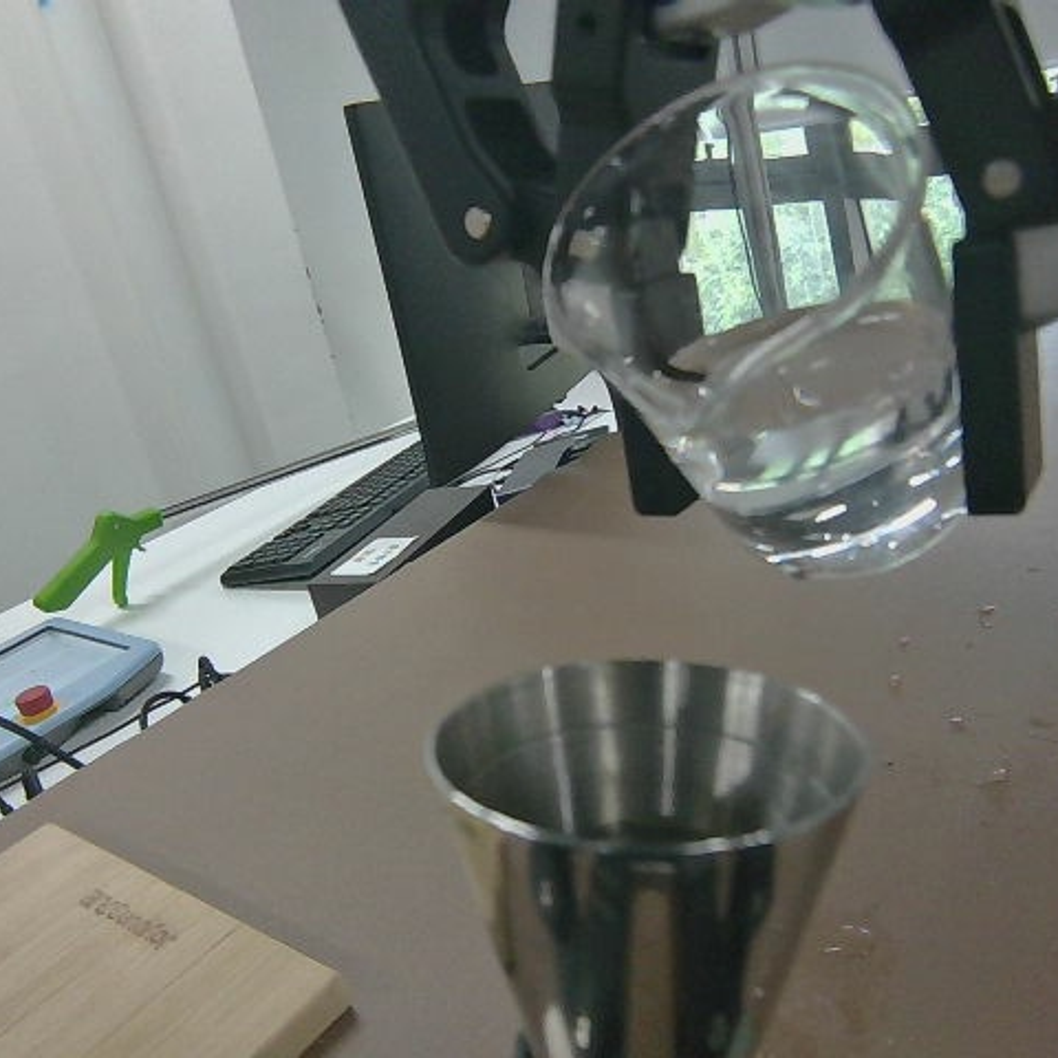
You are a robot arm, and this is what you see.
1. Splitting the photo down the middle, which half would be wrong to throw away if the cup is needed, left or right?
right
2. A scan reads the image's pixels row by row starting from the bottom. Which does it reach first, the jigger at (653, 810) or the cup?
the jigger
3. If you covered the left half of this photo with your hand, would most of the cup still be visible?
yes
